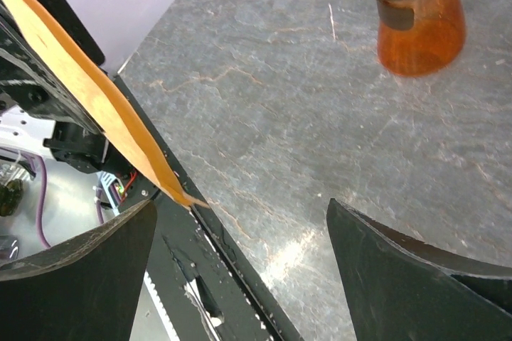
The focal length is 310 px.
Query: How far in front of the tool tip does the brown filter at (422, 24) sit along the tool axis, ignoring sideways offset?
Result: The brown filter at (422, 24): 209 millimetres.
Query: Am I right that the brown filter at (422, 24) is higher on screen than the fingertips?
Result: Yes.
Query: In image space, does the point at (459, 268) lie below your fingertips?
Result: Yes.
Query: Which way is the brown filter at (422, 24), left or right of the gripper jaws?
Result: Looks like right.
